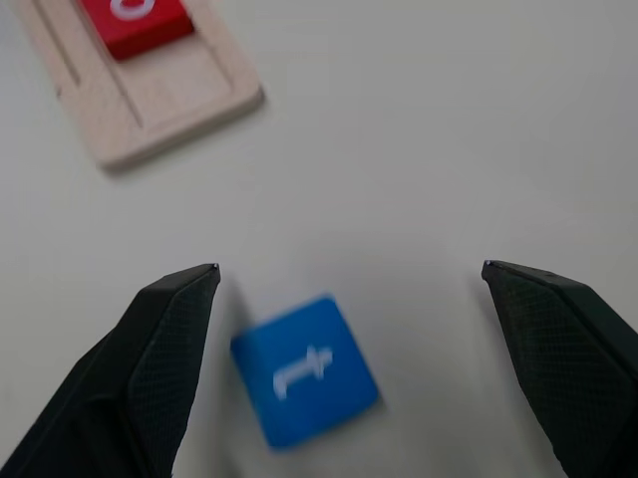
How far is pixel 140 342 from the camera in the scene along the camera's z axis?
0.207 ft

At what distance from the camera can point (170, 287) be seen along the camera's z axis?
7.8cm

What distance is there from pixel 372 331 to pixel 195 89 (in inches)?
4.18

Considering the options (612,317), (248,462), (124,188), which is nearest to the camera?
(612,317)

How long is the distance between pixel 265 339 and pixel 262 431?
24mm

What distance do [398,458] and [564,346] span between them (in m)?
0.056

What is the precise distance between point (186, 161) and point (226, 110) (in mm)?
24

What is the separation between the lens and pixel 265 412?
4.02 inches

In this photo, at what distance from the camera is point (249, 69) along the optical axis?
149mm

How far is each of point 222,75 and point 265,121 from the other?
0.025m

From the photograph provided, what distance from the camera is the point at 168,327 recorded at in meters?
0.070

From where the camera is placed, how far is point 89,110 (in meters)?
0.136

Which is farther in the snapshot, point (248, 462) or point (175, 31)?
point (175, 31)

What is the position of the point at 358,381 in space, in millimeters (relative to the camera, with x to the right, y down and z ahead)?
(12, 39, 107)

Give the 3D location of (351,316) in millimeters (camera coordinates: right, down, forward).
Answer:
(11, 23, 119)

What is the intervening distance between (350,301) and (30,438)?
0.279 feet

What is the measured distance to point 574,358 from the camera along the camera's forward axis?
0.068 metres

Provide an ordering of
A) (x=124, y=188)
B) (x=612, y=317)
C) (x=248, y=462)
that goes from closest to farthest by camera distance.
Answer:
(x=612, y=317) → (x=248, y=462) → (x=124, y=188)

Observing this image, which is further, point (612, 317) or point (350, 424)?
point (350, 424)

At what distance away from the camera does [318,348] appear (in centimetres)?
10.8

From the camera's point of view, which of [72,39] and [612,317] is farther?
[72,39]

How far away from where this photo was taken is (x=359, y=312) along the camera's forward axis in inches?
4.73

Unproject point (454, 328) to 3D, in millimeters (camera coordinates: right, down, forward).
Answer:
(43, 27, 119)
